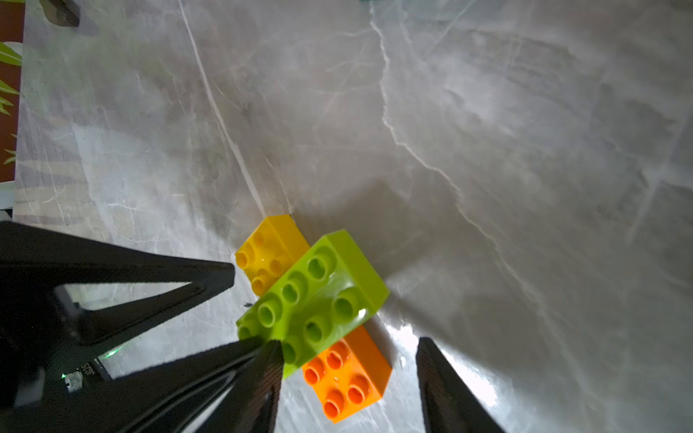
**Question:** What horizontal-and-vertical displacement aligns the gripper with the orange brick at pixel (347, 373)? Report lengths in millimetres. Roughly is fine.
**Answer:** 1 mm right / 22 mm down.

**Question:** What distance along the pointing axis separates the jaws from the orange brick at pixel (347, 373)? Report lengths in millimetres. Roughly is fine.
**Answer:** 7 mm.

